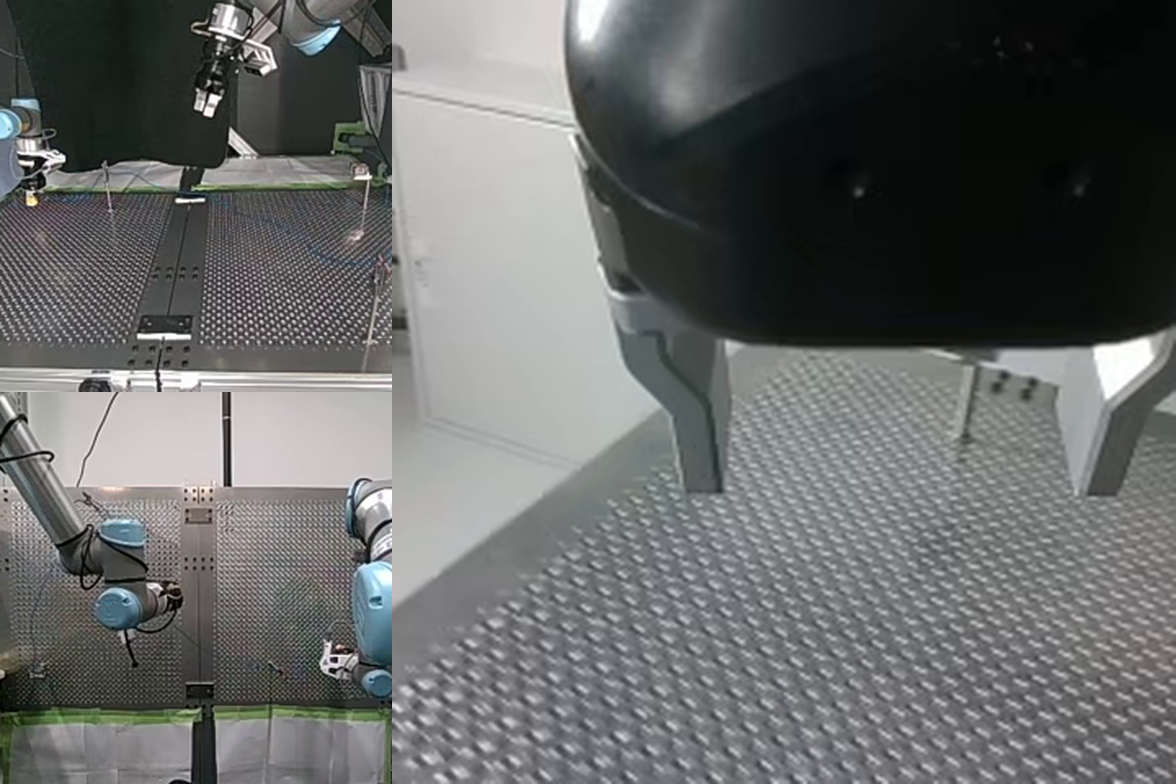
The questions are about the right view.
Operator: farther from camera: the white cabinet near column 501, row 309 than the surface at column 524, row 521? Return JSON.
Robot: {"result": true}
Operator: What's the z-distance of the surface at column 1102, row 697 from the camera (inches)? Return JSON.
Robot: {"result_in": 23.6}
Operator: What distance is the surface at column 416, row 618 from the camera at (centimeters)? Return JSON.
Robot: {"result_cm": 62.0}
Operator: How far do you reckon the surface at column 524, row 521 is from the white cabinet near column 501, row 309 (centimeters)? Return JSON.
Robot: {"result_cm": 119.3}
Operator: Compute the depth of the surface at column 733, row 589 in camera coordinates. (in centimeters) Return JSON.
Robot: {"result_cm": 66.7}
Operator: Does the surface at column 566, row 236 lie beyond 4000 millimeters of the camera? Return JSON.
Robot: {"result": false}
